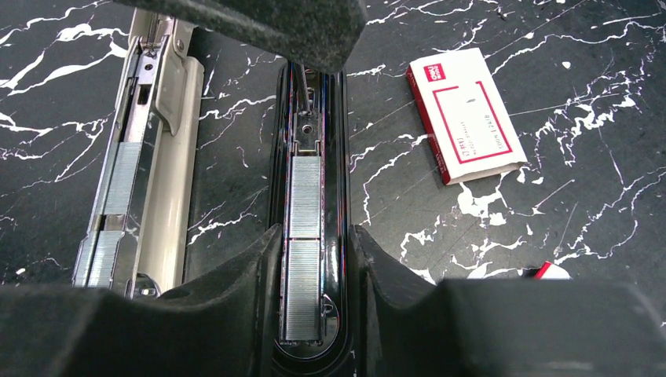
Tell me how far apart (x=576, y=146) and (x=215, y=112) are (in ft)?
0.632

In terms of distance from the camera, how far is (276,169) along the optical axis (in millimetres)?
171

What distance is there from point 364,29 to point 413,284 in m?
0.171

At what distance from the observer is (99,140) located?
18.4cm

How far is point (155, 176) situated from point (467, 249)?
15.3cm

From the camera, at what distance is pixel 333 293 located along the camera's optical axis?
127mm

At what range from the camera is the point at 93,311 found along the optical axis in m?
0.036

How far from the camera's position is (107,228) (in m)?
0.139

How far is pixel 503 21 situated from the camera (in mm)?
202

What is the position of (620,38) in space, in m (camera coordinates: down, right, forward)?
(-0.089, 0.166, 0.195)

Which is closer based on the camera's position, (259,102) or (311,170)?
(311,170)

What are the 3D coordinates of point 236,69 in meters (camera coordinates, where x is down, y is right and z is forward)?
(-0.071, -0.056, 0.196)

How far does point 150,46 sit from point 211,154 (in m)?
0.062

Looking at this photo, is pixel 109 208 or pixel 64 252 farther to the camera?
pixel 64 252

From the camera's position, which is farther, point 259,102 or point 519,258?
point 259,102

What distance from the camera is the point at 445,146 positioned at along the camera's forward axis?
0.541 ft

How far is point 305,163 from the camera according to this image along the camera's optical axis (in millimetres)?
136

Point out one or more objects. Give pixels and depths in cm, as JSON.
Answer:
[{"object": "metal rail", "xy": [137, 118], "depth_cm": 15.6}, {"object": "box", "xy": [467, 114], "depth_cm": 17.0}, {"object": "staples", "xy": [303, 236], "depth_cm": 13.0}]
